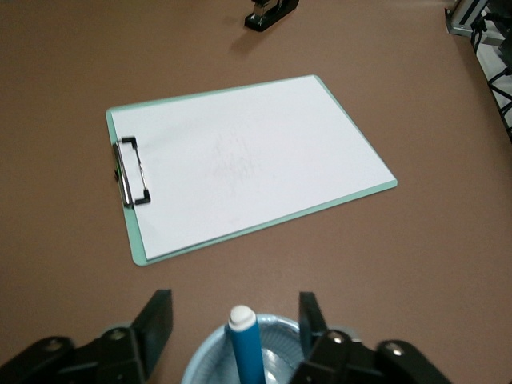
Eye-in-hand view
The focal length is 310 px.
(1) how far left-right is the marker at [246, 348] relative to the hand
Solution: Right: 5 mm
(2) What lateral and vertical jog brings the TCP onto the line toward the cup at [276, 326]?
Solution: Right: 22 mm, down: 21 mm
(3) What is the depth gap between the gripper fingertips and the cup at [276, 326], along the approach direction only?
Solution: 15 mm
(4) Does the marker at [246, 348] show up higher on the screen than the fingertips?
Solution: No
